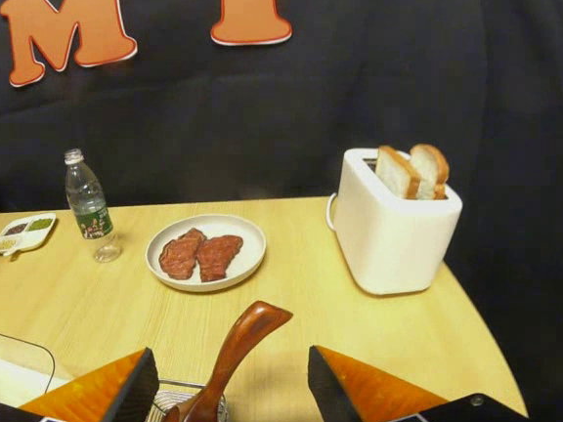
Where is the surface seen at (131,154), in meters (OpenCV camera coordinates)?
(-0.330, -0.145, 0.627)

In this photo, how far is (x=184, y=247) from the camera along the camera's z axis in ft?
1.651

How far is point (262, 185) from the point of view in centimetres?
69.1

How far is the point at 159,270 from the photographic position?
0.457 m

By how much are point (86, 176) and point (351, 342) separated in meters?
0.472

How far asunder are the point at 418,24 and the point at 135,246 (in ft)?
2.547

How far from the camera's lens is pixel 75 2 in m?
0.399

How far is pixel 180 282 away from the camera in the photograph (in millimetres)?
415

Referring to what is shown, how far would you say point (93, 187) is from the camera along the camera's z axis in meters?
0.434

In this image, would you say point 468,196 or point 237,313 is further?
point 468,196

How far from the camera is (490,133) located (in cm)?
61.0

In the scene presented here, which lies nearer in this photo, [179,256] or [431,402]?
[431,402]

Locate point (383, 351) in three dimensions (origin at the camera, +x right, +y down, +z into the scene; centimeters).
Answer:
(13.0, 18.7, 32.7)

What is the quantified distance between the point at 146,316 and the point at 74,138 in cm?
50.7

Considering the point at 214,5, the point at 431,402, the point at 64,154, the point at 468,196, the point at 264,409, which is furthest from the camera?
the point at 468,196

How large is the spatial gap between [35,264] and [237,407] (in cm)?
50.1

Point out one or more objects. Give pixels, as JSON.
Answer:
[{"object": "wooden spoon", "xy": [218, 385]}]

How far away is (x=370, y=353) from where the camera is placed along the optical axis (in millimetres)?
326
